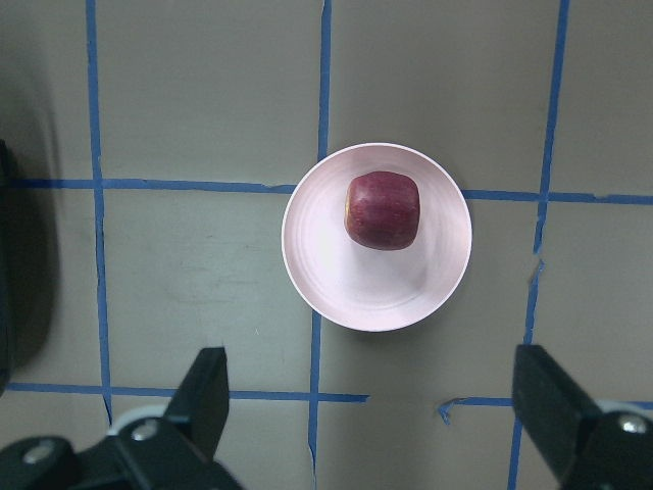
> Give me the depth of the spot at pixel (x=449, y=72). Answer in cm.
It's roughly 49 cm from the lens.
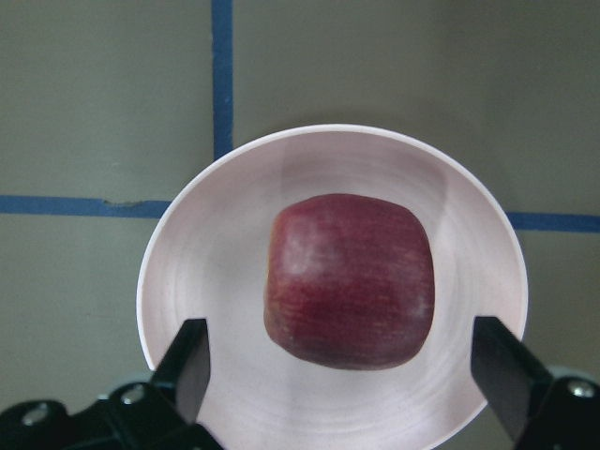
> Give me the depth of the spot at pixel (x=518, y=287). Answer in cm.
It's roughly 22 cm from the lens.
